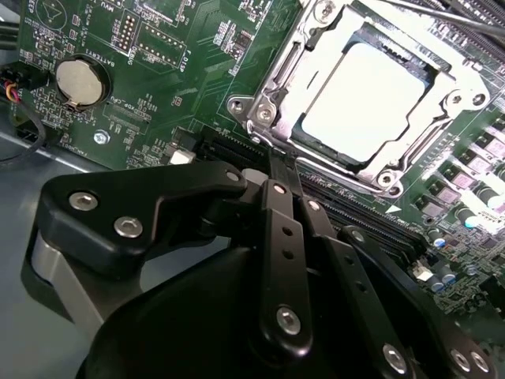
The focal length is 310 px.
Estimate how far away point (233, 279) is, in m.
0.078
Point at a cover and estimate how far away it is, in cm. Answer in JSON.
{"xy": [296, 58], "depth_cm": 12.8}
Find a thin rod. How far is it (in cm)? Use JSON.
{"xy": [450, 18], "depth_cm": 12.2}
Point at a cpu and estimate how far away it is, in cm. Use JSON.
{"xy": [364, 99], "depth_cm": 13.4}
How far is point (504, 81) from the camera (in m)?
0.136
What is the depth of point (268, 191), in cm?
11.1
